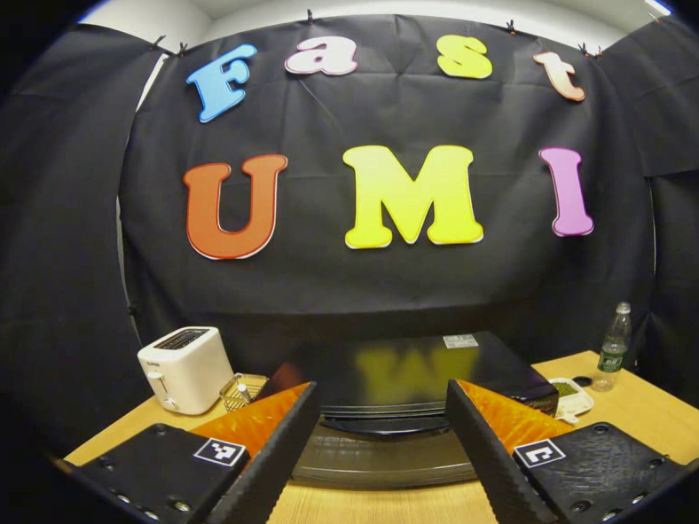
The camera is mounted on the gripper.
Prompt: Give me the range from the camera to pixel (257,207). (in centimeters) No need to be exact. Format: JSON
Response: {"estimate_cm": 63}

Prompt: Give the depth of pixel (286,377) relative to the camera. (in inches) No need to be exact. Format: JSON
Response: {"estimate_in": 12}

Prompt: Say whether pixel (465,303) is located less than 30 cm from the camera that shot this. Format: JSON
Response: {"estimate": false}

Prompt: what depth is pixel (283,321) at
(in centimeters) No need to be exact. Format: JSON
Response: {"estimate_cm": 62}

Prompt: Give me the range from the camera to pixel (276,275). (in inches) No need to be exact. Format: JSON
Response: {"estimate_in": 24}

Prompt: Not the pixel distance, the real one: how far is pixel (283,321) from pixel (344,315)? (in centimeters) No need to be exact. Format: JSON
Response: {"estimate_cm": 14}

